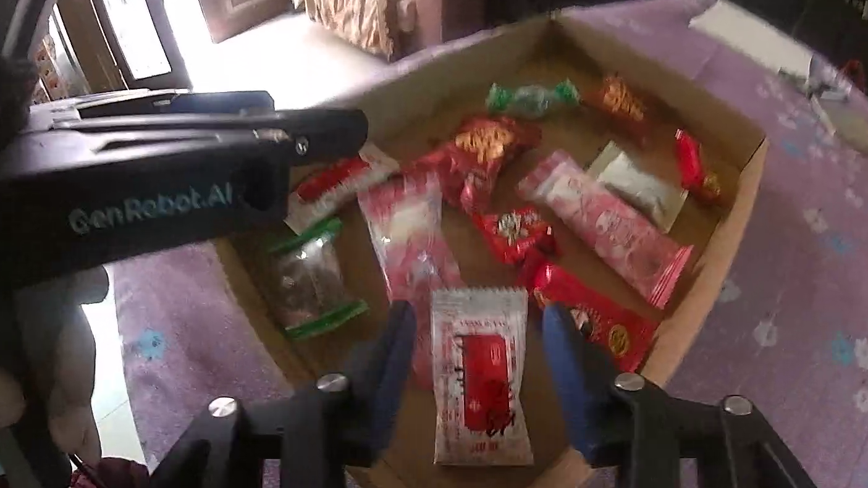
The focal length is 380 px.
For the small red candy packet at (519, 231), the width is 3 cm.
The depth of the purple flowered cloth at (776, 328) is 16 cm.
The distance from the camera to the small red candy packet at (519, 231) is 18 cm.
